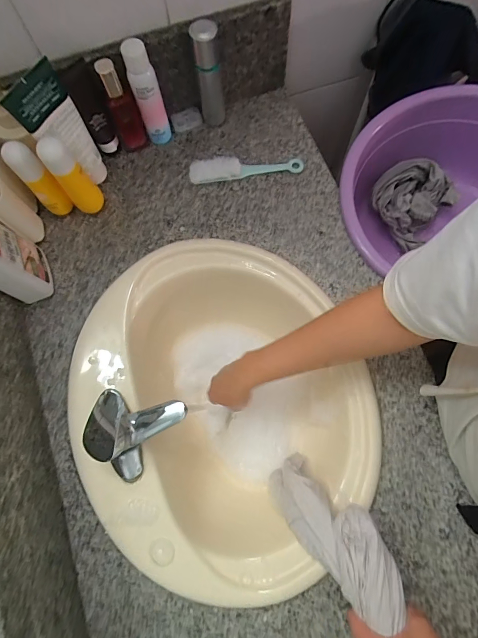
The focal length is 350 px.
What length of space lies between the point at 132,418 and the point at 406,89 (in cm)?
81.1

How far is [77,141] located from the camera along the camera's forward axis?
570mm

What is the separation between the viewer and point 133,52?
0.52 meters

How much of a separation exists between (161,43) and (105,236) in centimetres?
31.9

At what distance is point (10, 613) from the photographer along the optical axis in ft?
1.17

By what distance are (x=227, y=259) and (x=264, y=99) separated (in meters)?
0.36

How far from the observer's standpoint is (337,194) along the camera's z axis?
24.69 inches

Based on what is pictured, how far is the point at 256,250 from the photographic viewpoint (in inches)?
23.37

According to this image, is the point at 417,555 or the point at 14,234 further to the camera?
the point at 14,234

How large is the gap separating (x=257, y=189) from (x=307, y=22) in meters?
0.37

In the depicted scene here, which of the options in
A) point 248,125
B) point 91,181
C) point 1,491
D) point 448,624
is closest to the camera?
point 1,491

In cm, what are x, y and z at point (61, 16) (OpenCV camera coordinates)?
(-27.7, -47.1, 53.8)

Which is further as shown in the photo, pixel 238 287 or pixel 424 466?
pixel 238 287

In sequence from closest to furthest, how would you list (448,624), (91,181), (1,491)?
(1,491) < (448,624) < (91,181)

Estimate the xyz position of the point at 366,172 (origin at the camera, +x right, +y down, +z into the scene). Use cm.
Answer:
(27.4, -31.3, 73.6)

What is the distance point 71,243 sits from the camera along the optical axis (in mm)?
622

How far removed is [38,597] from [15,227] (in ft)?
1.65

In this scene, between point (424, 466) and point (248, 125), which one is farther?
point (248, 125)

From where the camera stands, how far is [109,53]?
0.54 meters

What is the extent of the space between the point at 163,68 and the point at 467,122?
0.57m

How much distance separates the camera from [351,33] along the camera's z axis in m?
0.72

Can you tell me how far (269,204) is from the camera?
24.74 inches

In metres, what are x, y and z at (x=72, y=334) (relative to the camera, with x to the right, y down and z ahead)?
(-0.277, 0.025, 0.579)
